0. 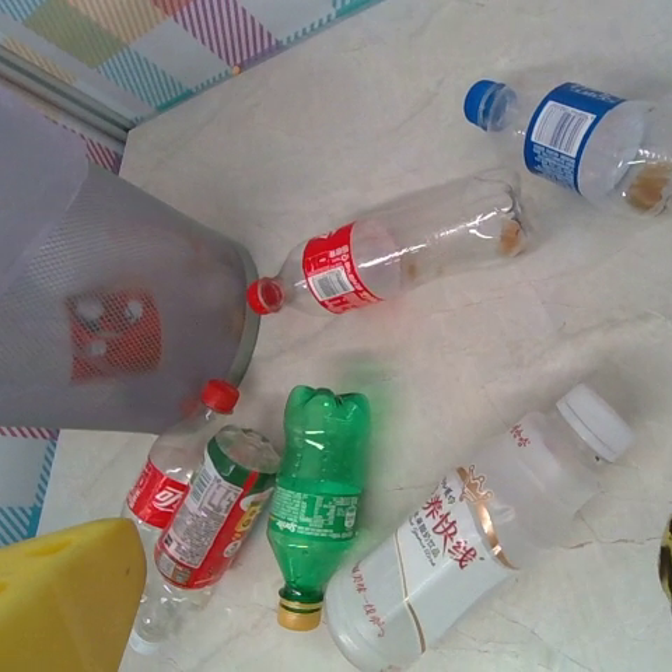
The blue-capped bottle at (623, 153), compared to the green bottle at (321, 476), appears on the right side in the image.
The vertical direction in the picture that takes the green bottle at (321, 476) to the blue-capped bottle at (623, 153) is up.
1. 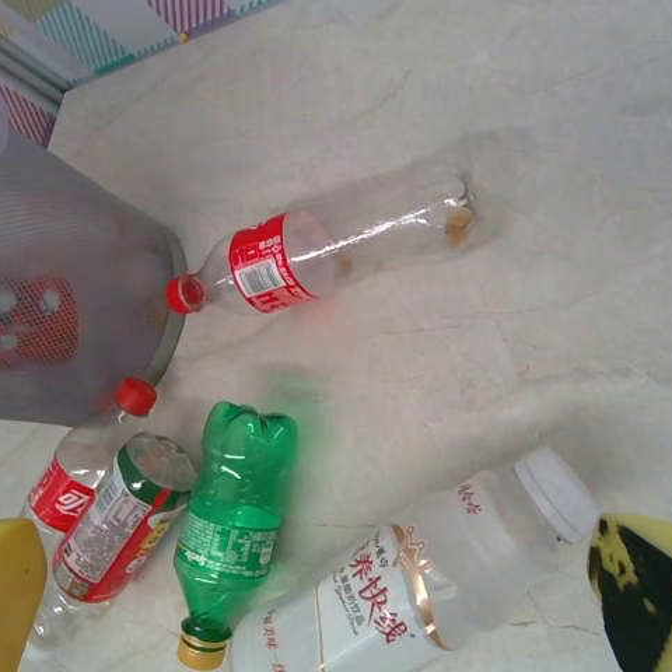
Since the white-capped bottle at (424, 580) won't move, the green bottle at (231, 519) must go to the right in the image to meet it.
